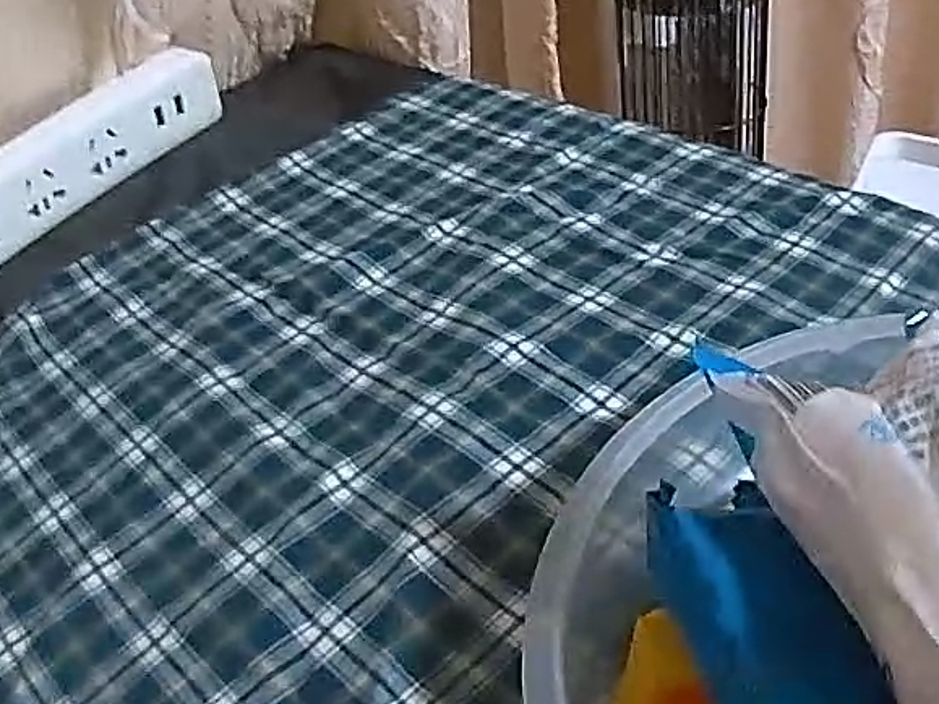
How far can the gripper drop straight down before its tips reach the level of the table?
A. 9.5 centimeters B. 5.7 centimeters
A.

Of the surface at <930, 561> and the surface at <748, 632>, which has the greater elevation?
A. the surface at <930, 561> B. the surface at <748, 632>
A.

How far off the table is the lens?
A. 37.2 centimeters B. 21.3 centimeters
B.

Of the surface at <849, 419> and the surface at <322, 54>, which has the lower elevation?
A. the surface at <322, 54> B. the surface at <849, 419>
A.

